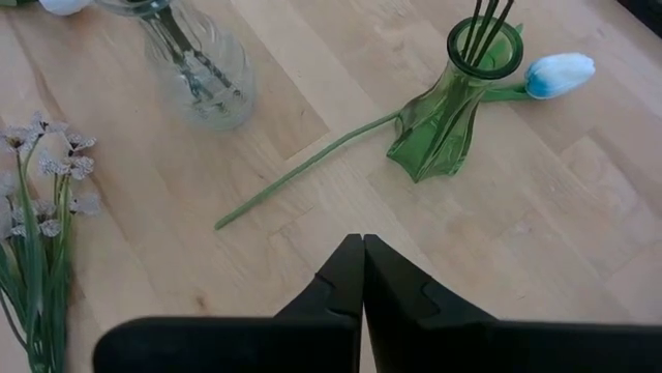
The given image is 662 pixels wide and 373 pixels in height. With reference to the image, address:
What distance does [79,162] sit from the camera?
27.2 centimetres

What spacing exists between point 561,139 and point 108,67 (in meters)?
0.410

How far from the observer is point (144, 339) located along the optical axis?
3.4 centimetres

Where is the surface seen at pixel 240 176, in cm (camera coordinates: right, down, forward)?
(-7.7, -1.0, 27.8)

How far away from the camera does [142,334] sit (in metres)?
0.034

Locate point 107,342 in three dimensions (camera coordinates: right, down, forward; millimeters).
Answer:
(-24, 16, 35)

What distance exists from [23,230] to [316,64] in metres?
0.263

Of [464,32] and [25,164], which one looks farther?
[25,164]

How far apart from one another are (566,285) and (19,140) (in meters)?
0.467

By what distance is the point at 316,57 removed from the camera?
0.307 m

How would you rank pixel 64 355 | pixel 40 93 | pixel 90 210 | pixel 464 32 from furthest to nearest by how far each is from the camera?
pixel 40 93 > pixel 90 210 > pixel 64 355 > pixel 464 32

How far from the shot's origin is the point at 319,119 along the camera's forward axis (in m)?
0.290

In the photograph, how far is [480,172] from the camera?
0.274 meters

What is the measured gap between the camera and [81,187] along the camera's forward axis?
27.9 centimetres

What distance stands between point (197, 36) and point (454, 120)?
196mm

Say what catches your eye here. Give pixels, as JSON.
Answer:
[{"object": "clear vase", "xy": [197, 65]}]

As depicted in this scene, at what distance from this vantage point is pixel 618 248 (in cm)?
25.5
